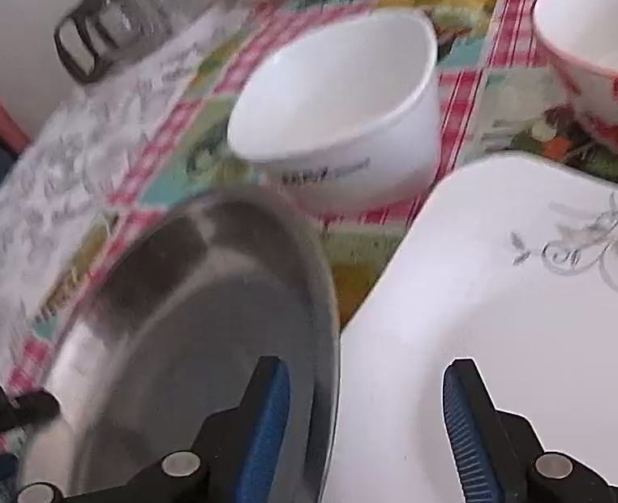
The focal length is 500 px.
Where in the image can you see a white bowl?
(342, 122)

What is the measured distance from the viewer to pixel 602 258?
171mm

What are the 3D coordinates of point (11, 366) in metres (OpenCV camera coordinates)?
(-0.238, 0.091, 0.340)

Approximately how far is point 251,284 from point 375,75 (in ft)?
0.483

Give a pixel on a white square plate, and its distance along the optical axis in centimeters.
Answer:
[594,358], 15.6 centimeters

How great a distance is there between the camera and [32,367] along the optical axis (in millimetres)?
325

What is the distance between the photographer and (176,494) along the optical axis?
2.84 inches

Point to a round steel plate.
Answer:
[188,358]

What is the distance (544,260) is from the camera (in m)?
0.184

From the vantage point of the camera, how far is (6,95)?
1276 mm

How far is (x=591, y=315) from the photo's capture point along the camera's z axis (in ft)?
0.540

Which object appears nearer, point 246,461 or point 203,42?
point 246,461

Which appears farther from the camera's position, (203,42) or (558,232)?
(203,42)

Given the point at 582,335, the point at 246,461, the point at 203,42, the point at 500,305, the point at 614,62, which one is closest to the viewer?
the point at 246,461

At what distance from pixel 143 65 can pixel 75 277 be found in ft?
1.079

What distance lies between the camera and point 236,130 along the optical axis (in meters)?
0.246

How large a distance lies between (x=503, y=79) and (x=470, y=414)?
0.237 m

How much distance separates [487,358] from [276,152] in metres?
0.124

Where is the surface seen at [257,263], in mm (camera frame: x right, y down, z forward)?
(-22, 5, 214)

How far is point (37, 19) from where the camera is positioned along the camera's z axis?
935 millimetres
